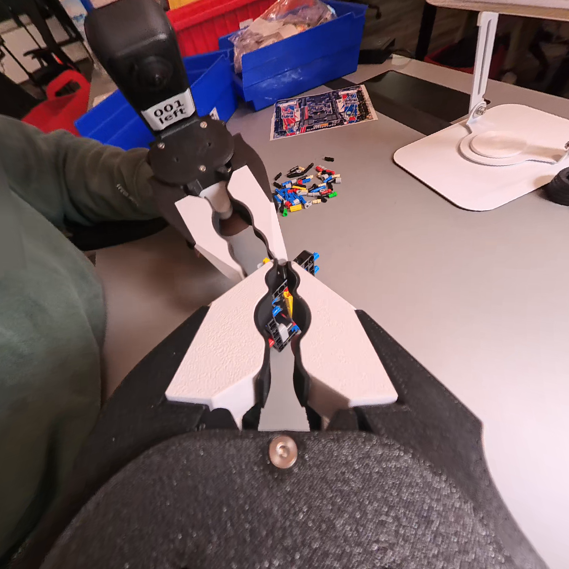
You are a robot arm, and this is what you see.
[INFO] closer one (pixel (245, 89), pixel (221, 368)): pixel (221, 368)
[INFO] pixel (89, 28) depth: 123 mm
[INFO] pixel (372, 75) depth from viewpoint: 543 mm
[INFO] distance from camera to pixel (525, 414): 177 mm
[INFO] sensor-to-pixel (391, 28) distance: 2747 mm
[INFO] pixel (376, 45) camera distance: 562 mm
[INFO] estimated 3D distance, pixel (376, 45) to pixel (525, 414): 765 mm
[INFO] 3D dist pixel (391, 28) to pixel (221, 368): 4193 mm
